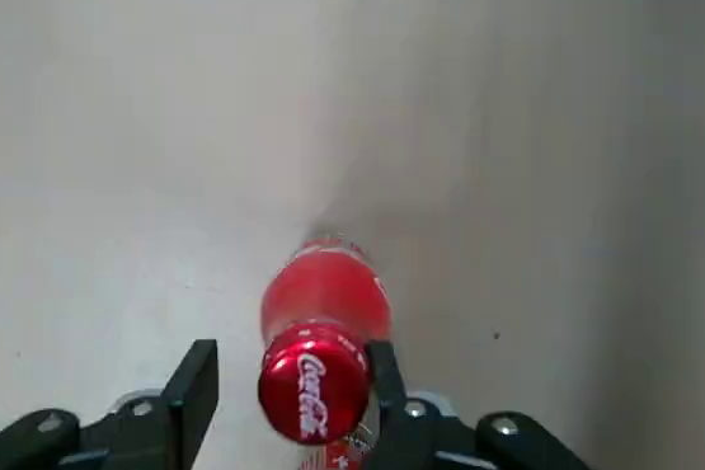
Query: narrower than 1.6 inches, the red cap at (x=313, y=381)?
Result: yes
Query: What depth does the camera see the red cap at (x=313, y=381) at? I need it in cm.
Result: 12.4
